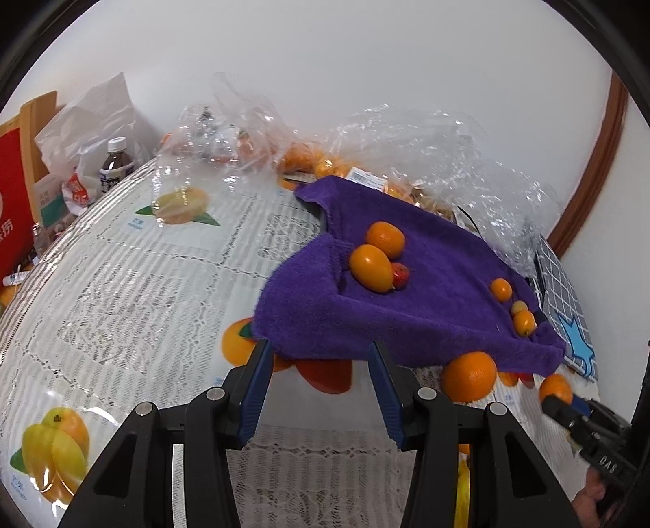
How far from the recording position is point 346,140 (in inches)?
14.53

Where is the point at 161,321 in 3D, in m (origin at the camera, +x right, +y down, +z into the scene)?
(-0.101, 0.034, 0.128)

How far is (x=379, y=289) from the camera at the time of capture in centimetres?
20.3

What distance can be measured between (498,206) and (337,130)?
12.16 inches

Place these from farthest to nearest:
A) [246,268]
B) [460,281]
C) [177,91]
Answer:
[177,91] > [460,281] > [246,268]

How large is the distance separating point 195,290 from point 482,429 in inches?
6.94

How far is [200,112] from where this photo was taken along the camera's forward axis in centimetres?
24.8

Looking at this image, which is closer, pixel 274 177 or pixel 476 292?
pixel 476 292

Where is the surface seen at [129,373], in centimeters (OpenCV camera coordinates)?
(-10.8, 5.8, 9.6)

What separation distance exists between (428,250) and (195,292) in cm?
27.5

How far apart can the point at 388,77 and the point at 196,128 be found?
344 millimetres

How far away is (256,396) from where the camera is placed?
0.270 feet

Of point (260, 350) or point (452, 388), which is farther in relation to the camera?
point (452, 388)

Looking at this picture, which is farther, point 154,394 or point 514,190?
point 514,190

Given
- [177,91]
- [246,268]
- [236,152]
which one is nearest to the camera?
[246,268]

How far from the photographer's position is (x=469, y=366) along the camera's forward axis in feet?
0.456

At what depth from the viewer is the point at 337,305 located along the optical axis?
0.140 meters

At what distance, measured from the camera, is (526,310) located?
0.779 feet

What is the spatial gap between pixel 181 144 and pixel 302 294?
216 millimetres

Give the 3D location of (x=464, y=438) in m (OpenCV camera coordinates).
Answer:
(0.048, 0.058, 0.060)

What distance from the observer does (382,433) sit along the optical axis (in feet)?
0.394

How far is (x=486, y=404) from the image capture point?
15.7cm

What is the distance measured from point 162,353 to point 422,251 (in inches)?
11.58
